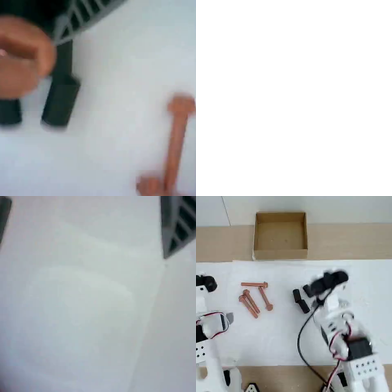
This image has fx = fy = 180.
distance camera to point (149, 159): 9.6in
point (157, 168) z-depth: 9.4in
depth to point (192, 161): 9.6in
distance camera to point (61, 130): 10.1in
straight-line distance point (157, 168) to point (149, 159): 0.6in
